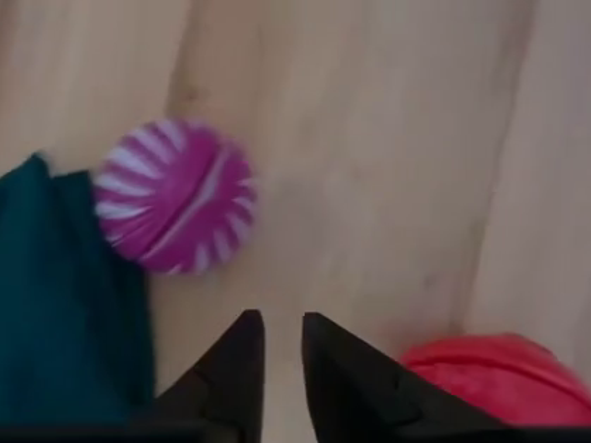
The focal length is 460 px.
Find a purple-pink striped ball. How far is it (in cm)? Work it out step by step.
Pixel: (175, 195)
Opposite edges: (96, 196), (256, 196)
Size in pixels = 256 - 96 = 160 px
Real size ≈ 5.4 cm
Depth = focal length × real size / size in pixels = 460 × 5.4 / 160 = 15.5 cm
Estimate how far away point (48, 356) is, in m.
0.172
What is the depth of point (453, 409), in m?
0.061
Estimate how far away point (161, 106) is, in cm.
19.1
